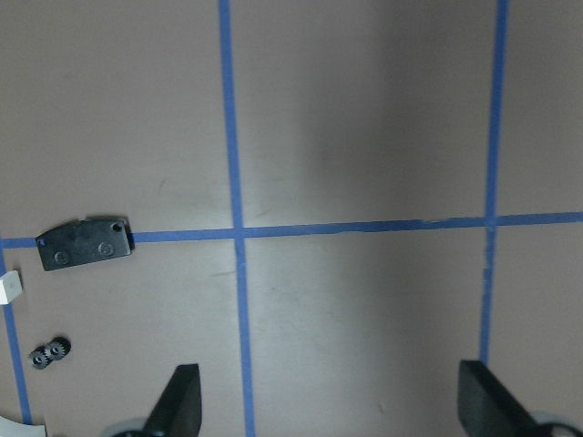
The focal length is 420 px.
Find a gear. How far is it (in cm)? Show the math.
Pixel: (49, 353)
Endpoints: (32, 363), (68, 341)
Size in pixels = sqrt((68 - 32)^2 + (363 - 341)^2) = 42 px
True size ≈ 4.0 cm
Depth = focal length * true size / size in pixels = 420 * 4.0 / 42 = 40.0 cm
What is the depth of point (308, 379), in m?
0.423
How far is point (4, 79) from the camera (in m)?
0.367
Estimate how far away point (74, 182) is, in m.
0.385
